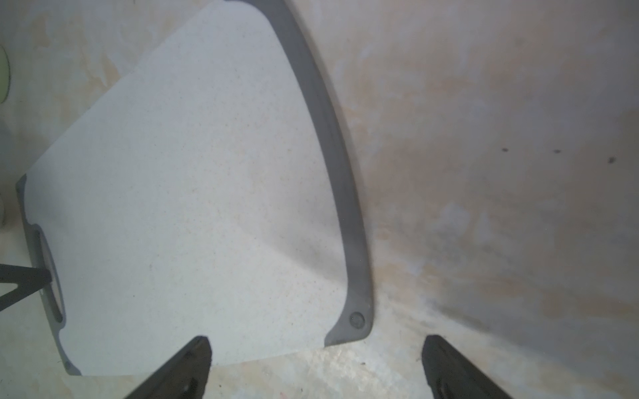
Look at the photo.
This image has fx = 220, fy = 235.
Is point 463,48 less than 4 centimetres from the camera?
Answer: No
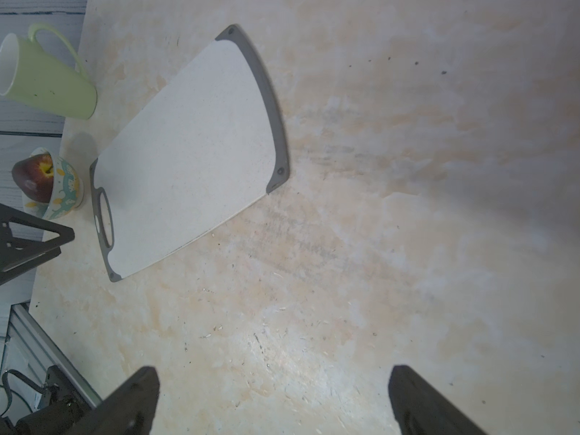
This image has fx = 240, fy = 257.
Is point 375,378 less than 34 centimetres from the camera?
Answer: Yes
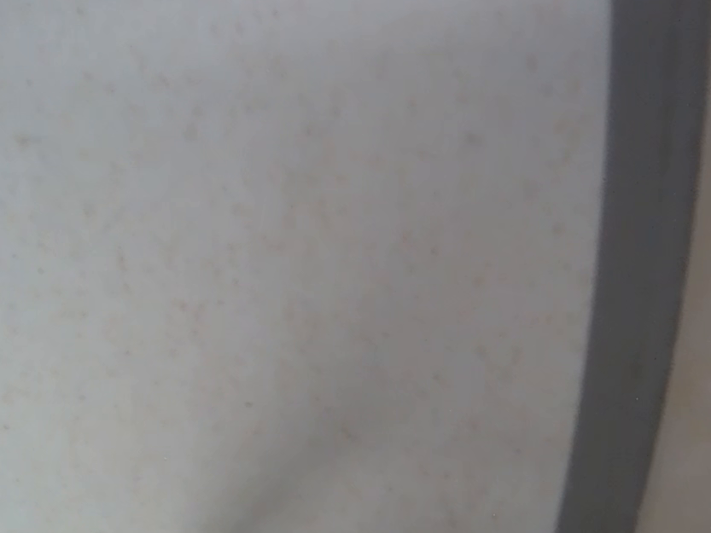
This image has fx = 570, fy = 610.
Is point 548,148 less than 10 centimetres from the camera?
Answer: Yes
